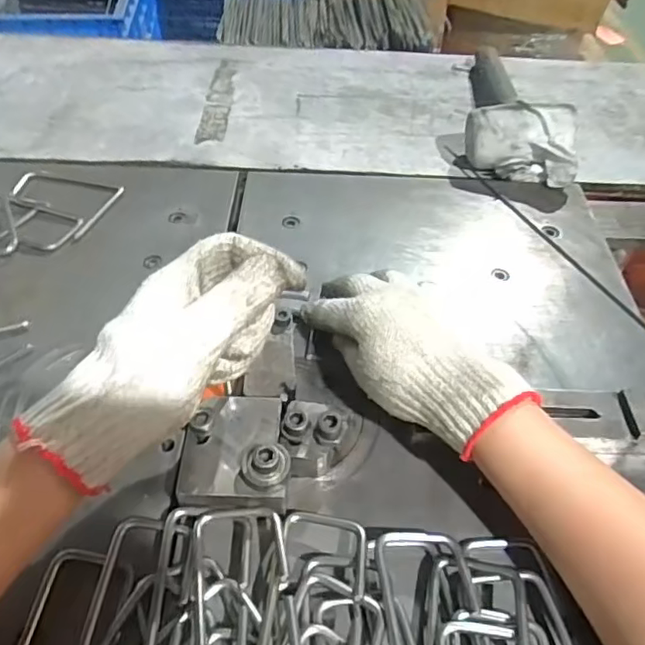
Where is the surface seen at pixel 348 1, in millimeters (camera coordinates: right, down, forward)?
(76, -941, 1671)

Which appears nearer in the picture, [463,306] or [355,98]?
[463,306]

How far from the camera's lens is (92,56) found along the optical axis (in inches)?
30.59

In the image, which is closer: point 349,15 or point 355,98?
point 355,98

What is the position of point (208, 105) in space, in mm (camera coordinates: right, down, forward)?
(-139, -265, 697)

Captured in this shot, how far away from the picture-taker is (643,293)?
1.082 metres

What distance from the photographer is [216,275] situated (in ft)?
0.986

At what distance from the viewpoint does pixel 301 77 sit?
76.4cm

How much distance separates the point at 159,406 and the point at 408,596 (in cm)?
18.0

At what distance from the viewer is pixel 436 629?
304 mm

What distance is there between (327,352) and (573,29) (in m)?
2.438

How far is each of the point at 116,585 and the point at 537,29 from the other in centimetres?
259.8

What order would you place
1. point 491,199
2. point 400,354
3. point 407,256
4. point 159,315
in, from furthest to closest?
point 491,199
point 407,256
point 400,354
point 159,315

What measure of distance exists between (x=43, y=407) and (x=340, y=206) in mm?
367

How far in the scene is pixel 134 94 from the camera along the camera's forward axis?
0.709 m

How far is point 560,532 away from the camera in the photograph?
30.4cm

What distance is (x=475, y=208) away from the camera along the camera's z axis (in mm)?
580

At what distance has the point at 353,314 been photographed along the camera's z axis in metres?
0.384

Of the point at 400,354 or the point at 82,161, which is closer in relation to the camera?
the point at 400,354

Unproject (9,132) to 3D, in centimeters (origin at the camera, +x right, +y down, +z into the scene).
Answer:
(-35.1, -21.3, 63.9)

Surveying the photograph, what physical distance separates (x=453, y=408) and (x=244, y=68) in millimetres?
612

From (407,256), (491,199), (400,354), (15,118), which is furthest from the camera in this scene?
(15,118)

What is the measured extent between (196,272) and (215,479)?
127 mm
